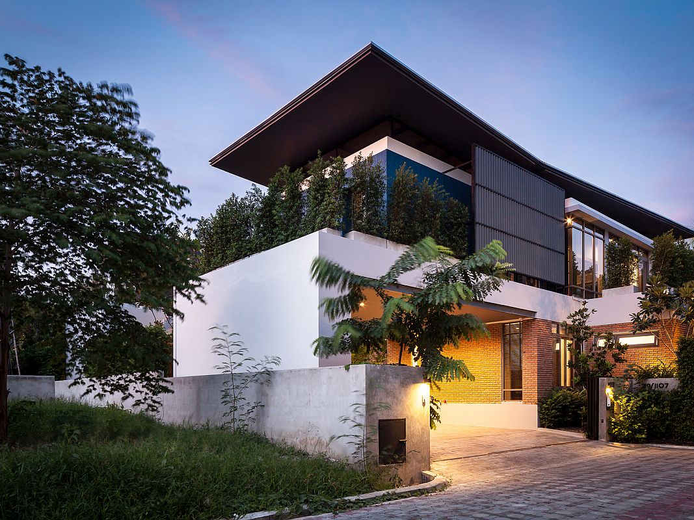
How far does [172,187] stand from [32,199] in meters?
2.39

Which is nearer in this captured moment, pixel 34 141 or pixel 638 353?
pixel 34 141

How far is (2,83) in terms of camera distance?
29.0 ft

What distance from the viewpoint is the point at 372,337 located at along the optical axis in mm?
8799

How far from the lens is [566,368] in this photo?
1773cm

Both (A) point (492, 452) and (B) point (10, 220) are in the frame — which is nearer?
(B) point (10, 220)

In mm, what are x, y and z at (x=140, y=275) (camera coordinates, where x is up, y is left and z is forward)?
(-258, 3496, 9729)

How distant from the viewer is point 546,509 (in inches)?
259

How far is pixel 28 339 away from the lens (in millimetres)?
19138

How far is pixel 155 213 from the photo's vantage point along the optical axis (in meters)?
9.54

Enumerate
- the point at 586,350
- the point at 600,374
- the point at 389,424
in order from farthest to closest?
the point at 586,350 > the point at 600,374 > the point at 389,424

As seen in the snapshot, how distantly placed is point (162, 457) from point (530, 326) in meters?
12.7

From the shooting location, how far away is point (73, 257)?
31.0 ft

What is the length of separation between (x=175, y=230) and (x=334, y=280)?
3097mm

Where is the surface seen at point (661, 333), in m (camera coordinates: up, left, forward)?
(-2.12, -9.04, 16.65)

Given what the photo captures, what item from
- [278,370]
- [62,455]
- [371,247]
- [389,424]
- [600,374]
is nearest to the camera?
[62,455]

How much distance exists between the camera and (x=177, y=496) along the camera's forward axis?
18.9ft

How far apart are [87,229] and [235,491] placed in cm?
435

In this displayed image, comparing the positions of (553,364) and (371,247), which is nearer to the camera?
(371,247)

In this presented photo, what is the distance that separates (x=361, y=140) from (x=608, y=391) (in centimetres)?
951

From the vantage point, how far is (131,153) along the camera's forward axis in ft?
30.8

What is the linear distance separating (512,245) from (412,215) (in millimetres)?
3935

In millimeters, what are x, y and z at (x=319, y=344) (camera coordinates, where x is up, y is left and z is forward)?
(-1290, 425, 8763)
